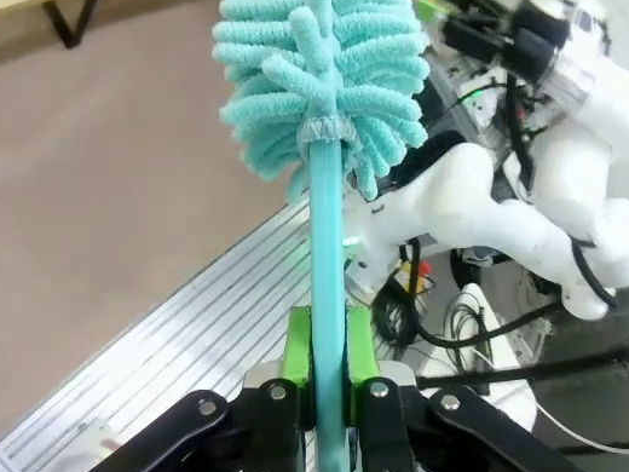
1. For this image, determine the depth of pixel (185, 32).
about 761 mm
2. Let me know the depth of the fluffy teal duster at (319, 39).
about 117 mm
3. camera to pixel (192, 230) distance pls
about 674 mm
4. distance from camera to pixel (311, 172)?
about 129 mm
